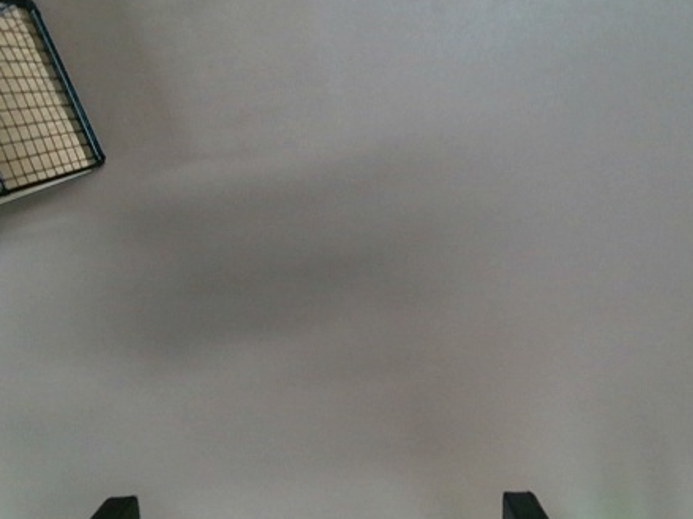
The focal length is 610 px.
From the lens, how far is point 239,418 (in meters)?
0.68

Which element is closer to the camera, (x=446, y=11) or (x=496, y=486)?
(x=446, y=11)

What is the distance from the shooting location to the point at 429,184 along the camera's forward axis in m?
0.56

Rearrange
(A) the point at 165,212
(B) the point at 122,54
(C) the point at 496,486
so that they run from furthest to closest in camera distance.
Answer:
(C) the point at 496,486 > (A) the point at 165,212 > (B) the point at 122,54

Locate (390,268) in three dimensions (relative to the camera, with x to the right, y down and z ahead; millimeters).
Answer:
(42, 9, 595)

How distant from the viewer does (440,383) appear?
624 mm

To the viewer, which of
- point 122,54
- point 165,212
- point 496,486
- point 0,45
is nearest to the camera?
point 0,45

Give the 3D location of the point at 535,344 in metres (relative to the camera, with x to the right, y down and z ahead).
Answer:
(0.186, 0.084, 0.596)

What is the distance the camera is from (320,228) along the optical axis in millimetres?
593

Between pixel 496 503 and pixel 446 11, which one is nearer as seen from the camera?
pixel 446 11

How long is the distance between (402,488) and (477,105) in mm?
416

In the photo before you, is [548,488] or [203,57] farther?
[548,488]

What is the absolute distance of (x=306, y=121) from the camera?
564 millimetres

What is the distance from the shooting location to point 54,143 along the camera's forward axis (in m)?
0.54

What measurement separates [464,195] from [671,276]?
20.6 centimetres

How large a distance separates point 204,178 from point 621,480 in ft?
1.74

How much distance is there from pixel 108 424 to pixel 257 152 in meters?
0.37

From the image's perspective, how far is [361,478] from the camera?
0.68 metres

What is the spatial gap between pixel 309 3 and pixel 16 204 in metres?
0.36

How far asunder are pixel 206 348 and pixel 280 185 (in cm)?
19.9

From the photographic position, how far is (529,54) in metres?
0.52

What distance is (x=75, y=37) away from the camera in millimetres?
573

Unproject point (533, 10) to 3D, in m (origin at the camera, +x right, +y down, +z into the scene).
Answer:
(0.155, -0.206, 0.508)
